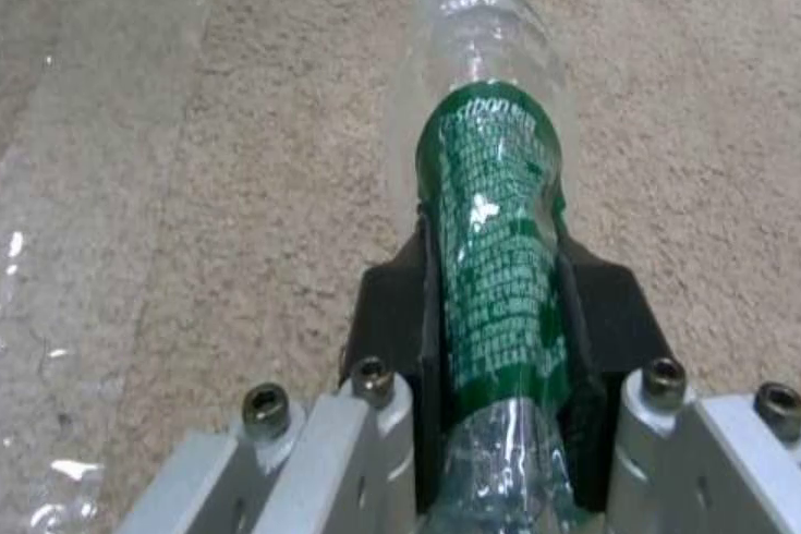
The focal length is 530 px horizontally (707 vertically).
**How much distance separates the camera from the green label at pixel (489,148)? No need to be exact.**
around 12 centimeters

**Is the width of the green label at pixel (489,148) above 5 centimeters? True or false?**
false

